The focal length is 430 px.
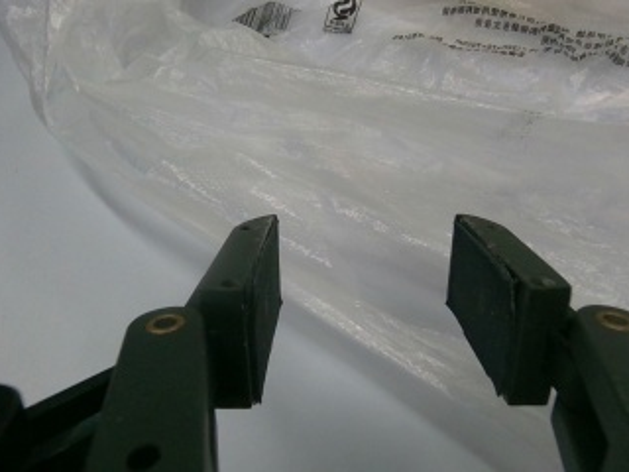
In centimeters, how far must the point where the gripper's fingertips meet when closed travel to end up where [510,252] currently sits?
3.8

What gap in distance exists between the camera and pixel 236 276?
0.250 ft

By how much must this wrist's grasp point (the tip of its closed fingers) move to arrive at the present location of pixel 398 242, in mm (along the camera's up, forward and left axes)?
(4, 43, -15)

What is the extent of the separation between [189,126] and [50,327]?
0.109 meters

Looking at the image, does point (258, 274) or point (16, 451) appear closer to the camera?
point (16, 451)

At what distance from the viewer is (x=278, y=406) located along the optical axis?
5.60 inches

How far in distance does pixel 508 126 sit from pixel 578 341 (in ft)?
0.373

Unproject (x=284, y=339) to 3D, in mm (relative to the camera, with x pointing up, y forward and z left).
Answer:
(-37, 152, 10)

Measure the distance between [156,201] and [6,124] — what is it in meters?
0.134

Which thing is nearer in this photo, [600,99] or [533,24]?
[600,99]

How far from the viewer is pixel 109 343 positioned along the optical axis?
0.569 feet

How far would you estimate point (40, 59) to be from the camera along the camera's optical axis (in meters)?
0.183

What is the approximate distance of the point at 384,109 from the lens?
181 millimetres

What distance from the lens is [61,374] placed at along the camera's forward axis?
17.4 cm

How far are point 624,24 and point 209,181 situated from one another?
179 mm

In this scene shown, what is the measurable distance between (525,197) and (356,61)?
102 mm

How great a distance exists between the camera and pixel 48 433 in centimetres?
6.3

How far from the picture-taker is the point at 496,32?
7.03 inches

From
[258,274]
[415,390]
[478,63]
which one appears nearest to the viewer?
[258,274]

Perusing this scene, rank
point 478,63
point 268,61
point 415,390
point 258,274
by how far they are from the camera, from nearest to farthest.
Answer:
point 258,274
point 415,390
point 478,63
point 268,61

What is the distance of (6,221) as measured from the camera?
0.734 feet

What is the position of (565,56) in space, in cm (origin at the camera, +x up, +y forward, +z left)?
(7.2, 16.3, -10.0)

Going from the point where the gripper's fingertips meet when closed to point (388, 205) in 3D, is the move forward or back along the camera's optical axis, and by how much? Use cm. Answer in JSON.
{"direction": "forward", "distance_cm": 5.1}

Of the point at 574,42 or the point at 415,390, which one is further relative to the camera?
the point at 574,42

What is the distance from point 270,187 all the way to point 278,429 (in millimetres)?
95

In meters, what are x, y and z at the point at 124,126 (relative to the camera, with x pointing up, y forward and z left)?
(0.057, 0.228, 0.098)

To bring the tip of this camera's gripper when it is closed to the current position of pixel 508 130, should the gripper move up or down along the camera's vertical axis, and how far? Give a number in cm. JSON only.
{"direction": "up", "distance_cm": 4.6}
